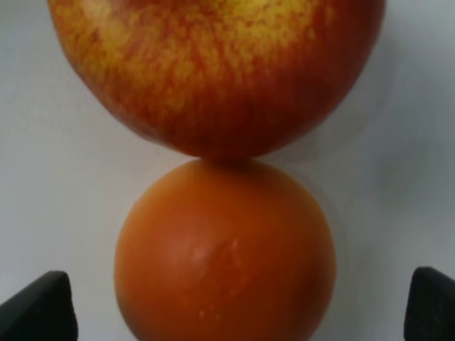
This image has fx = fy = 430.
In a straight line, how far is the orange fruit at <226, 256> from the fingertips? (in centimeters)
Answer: About 2.1 cm.
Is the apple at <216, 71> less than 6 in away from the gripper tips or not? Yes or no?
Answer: yes
